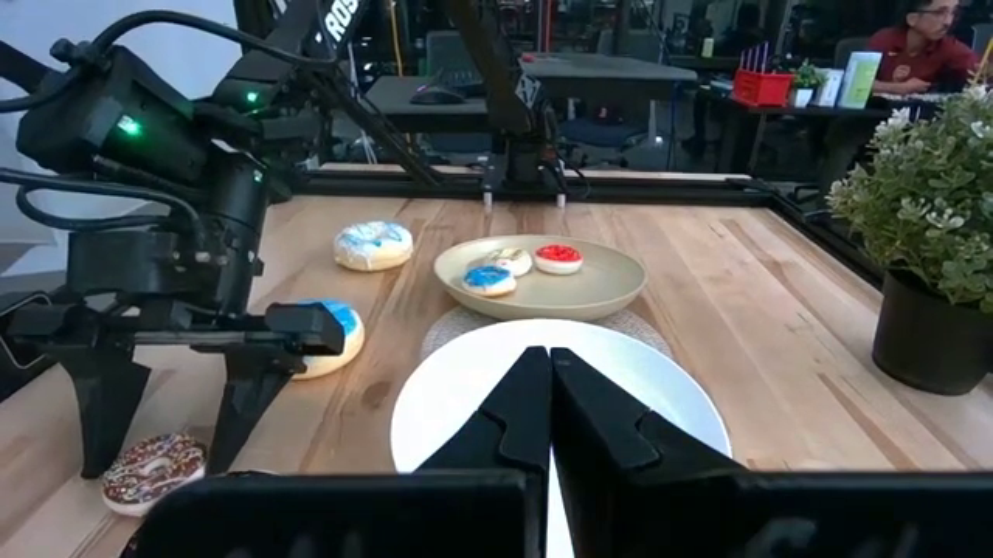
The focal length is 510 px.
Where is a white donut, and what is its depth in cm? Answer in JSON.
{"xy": [374, 245], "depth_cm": 52.4}
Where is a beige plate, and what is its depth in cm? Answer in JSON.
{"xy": [598, 287], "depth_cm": 47.7}
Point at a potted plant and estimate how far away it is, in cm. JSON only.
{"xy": [809, 78], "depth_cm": 231.8}
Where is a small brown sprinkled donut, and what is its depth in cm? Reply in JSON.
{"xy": [163, 464], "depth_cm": 27.5}
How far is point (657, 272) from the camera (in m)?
0.547
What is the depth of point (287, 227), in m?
0.645
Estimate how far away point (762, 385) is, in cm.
37.5
